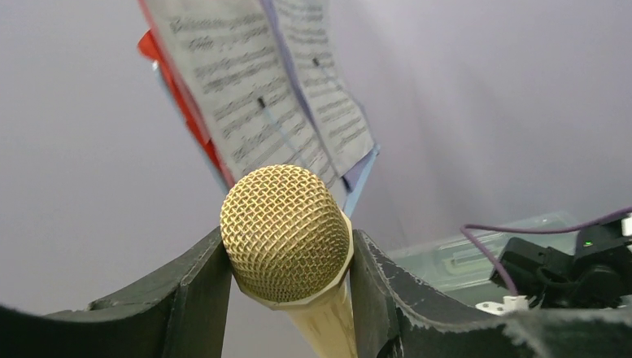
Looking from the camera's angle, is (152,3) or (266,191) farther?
(152,3)

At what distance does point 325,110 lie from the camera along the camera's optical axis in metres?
0.527

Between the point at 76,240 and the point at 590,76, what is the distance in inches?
32.99

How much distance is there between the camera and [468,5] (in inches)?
27.46

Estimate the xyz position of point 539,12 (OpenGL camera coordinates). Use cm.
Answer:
(40.0, 29.7, -62.4)

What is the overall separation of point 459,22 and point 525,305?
559 millimetres

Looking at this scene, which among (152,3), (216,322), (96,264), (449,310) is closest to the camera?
(449,310)

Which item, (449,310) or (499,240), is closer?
(449,310)

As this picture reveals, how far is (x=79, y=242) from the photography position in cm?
42.8

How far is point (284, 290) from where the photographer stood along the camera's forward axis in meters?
0.119

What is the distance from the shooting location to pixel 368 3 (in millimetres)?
842

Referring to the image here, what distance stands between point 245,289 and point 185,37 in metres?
0.270

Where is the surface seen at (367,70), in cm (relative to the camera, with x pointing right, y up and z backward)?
(13.6, 28.9, -93.2)

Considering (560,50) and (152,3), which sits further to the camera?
(560,50)

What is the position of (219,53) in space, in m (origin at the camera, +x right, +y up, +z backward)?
(-0.098, 0.126, -0.350)

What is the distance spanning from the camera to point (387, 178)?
1.060 m

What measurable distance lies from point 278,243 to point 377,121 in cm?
91.2

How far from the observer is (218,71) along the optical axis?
0.343 meters

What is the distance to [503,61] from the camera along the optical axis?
2.288 feet

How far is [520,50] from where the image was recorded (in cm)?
66.9

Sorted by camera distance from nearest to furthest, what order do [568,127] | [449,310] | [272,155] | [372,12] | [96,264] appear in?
[449,310], [272,155], [96,264], [568,127], [372,12]

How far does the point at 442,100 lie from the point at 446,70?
7.1cm
